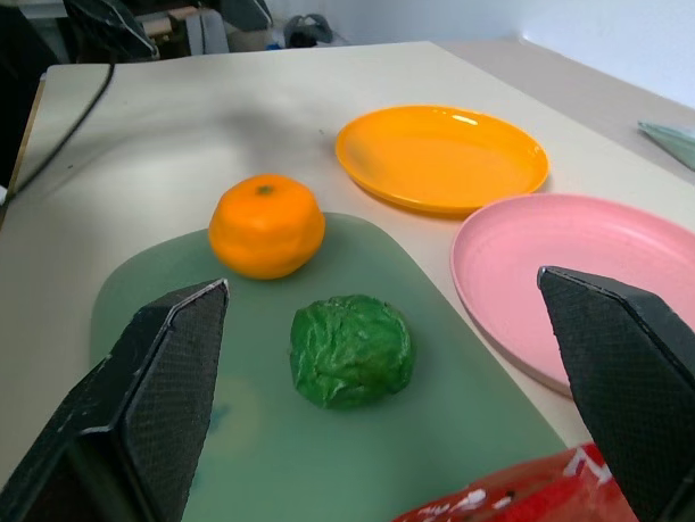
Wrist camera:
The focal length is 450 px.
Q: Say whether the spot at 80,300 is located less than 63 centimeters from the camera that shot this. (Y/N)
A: Y
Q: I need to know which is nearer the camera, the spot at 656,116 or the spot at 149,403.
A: the spot at 149,403
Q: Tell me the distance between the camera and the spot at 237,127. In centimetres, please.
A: 48.4 centimeters
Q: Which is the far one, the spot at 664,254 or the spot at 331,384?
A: the spot at 664,254
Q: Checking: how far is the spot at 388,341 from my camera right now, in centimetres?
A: 21.0 centimeters
